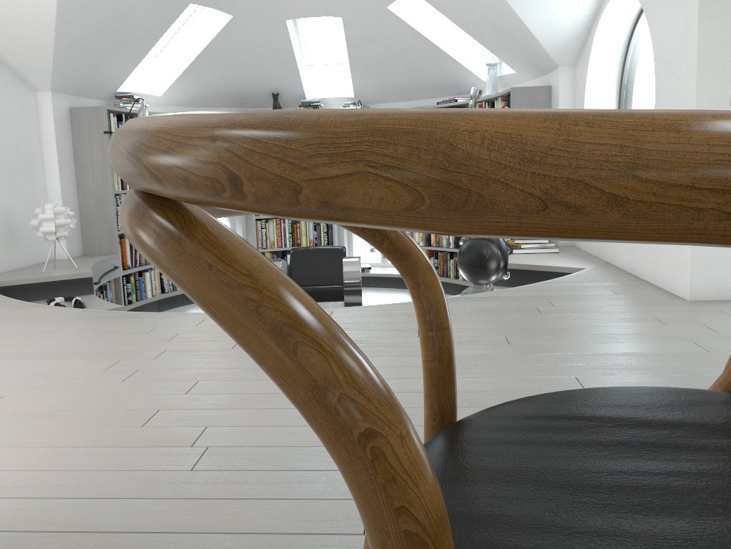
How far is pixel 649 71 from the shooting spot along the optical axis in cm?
2418

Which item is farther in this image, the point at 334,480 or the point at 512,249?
the point at 512,249

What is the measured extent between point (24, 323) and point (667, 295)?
3271 mm

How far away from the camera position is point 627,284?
3.59 meters

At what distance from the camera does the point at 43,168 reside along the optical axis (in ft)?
18.3

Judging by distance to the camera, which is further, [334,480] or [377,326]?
[377,326]

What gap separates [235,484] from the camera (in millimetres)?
1445

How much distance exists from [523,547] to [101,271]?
5715 mm

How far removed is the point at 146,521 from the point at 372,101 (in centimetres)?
670

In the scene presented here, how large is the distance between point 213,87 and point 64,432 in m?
5.80

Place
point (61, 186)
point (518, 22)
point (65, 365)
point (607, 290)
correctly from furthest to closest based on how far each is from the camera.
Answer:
point (61, 186), point (518, 22), point (607, 290), point (65, 365)

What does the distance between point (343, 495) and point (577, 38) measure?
438cm

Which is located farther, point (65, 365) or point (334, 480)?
point (65, 365)

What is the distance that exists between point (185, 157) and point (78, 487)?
151 cm

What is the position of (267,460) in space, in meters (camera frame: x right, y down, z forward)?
(-0.24, 0.50, 1.56)

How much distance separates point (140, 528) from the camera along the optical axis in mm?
1277

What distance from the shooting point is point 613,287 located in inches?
139

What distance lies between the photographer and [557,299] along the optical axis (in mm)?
3282

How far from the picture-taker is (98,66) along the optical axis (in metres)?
5.65

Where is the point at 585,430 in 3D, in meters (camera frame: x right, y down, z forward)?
(0.17, 0.14, 0.50)

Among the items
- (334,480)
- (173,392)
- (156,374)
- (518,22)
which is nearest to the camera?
(334,480)

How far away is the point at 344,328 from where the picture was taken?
2.83m

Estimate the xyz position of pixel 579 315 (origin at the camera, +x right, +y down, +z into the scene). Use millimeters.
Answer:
(985, 276, 2914)
